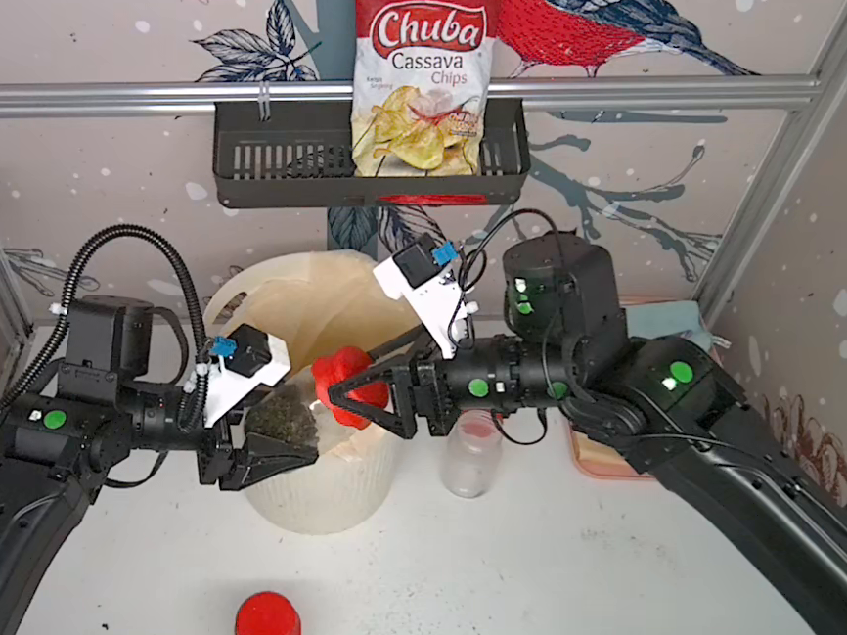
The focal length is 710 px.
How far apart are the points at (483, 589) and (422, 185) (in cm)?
53.6
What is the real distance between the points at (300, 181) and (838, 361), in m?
0.79
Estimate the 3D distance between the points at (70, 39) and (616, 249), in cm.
89.3
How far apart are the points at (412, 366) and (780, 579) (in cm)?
27.3
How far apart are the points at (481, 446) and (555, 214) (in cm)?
43.9
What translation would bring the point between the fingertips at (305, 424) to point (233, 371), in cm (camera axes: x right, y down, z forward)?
-5.5, -4.8, -10.2
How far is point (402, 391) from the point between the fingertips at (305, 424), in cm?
15.2
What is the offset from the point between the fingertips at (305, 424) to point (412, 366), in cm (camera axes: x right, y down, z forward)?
8.4, -5.2, -13.5
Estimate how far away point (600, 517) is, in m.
1.00
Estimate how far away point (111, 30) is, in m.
0.92
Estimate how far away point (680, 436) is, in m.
0.44
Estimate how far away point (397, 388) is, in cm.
54.6
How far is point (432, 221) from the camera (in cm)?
115.7
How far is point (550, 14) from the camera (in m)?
0.92
